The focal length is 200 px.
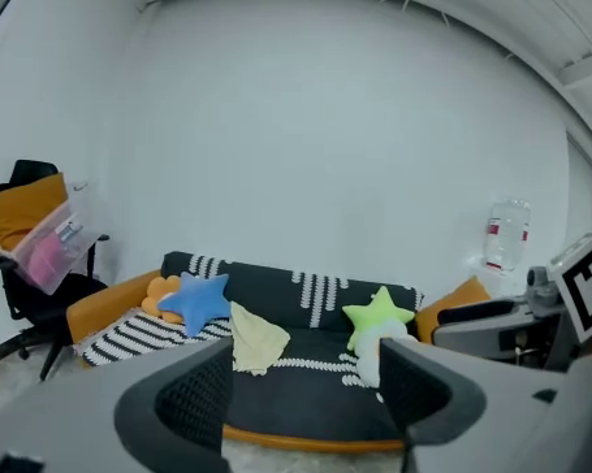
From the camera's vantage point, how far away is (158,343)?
0.64 m

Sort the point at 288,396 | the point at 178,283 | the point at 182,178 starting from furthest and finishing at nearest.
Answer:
the point at 182,178
the point at 178,283
the point at 288,396

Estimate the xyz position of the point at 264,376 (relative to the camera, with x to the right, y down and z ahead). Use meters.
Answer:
(-0.117, 0.503, 0.608)

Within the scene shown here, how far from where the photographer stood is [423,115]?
94.1 cm

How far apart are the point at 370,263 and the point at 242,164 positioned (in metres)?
0.89

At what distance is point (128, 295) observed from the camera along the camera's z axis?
0.74 metres

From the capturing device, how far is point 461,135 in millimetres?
934

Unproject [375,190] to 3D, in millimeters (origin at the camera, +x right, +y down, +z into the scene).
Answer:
(429, -255, 1010)

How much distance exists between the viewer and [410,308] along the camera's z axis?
37.60 inches

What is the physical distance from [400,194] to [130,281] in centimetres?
150.5

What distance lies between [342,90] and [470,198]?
100.8 centimetres

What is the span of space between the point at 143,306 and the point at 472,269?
189.8 centimetres

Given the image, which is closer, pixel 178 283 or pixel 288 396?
pixel 288 396

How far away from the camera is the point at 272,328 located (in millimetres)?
893

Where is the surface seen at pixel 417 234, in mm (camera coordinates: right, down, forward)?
(693, -18, 1016)

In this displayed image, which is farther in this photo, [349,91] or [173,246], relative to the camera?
[173,246]

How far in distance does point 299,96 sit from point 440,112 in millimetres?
858

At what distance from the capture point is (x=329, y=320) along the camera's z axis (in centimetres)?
96.9

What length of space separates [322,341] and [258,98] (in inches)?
52.84

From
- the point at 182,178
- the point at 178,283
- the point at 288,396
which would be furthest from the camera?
the point at 182,178

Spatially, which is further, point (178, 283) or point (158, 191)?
point (158, 191)

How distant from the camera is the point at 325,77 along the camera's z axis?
0.95 meters

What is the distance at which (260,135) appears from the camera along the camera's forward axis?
1014 millimetres
